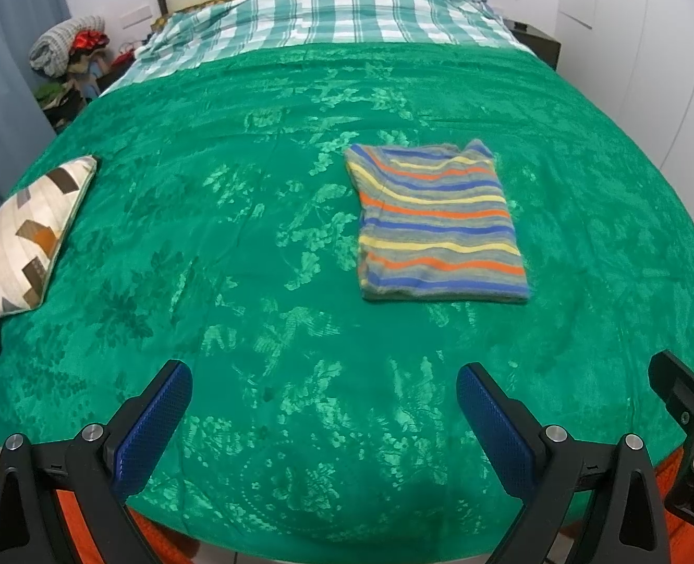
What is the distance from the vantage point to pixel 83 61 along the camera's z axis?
45.01 inches

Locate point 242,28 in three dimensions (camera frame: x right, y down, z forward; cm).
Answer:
(-43.4, -110.6, 103.1)

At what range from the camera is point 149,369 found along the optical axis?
0.970 feet

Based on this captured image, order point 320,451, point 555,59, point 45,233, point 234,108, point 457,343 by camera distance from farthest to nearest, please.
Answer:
point 555,59 > point 234,108 > point 45,233 > point 457,343 > point 320,451

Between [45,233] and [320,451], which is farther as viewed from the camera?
[45,233]

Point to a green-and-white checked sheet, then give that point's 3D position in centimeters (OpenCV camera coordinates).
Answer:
[331, 17], at (-3.8, -110.8, 102.1)

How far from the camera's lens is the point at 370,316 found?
0.33m

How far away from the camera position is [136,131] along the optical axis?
615 mm

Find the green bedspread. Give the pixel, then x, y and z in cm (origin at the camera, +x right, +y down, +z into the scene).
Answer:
[221, 239], at (-16.0, -5.4, 39.0)

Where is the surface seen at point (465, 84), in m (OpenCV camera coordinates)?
(0.284, -0.451, 0.609)

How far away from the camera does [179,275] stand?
1.186 ft

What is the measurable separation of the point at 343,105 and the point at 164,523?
0.70 m

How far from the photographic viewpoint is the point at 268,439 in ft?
0.87

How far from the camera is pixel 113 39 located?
4.036 feet

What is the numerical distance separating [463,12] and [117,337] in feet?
5.78

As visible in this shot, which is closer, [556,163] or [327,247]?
[327,247]

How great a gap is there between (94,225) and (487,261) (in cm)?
60.9

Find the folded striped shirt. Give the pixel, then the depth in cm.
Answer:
(439, 224), 36.5 cm

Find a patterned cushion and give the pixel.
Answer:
(27, 235)

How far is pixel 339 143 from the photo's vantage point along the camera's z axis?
486 millimetres

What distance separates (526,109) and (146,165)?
2.601 feet
